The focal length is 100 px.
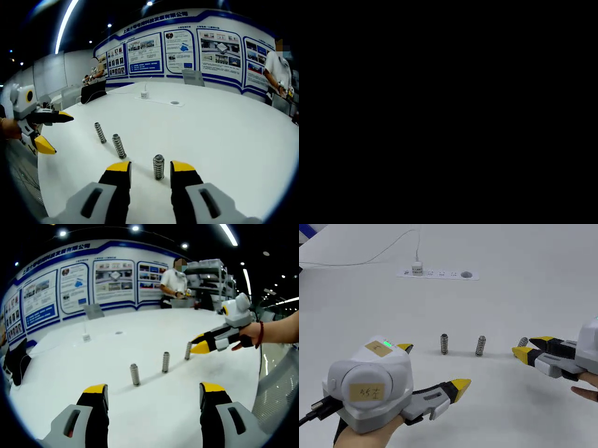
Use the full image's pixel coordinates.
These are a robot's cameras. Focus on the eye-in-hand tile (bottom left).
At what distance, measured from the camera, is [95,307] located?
130.7cm

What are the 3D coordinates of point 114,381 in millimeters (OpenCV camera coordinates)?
(-91, 104, 210)

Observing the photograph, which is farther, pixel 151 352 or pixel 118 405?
pixel 151 352

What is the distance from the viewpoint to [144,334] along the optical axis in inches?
18.80

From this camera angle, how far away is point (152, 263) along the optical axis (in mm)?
2033

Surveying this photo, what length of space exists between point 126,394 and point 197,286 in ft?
8.580

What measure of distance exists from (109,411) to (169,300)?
1630 mm

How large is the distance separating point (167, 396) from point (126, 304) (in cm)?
226.9

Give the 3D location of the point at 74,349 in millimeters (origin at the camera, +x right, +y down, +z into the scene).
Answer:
(-339, 50, 335)

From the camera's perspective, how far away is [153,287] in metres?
2.335

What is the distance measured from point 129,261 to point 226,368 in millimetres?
2513

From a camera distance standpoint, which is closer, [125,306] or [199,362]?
[199,362]

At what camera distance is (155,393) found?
0.597 ft

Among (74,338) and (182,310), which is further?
(182,310)

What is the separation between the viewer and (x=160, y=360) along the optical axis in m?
0.289

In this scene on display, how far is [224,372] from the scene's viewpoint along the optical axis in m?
0.213

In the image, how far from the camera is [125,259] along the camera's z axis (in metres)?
1.672
